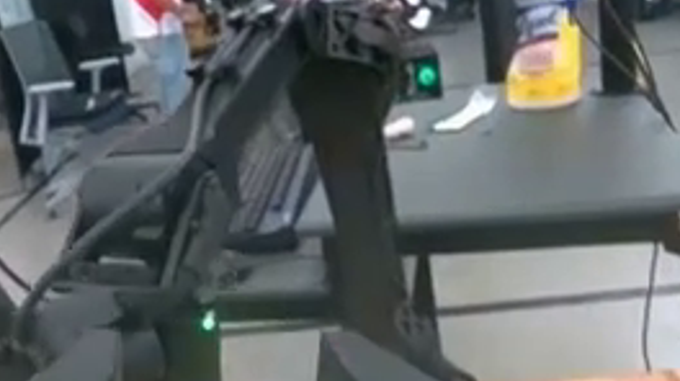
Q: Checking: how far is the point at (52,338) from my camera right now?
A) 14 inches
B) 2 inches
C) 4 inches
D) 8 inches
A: A
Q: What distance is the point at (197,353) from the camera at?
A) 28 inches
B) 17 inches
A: B
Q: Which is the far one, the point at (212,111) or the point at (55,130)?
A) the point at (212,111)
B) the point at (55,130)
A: B
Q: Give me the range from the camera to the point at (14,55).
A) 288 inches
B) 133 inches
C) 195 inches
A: C
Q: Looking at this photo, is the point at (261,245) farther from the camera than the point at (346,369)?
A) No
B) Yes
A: B
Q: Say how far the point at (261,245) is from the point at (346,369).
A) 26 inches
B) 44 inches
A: B
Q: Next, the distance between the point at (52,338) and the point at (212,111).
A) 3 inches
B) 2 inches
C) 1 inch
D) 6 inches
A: D
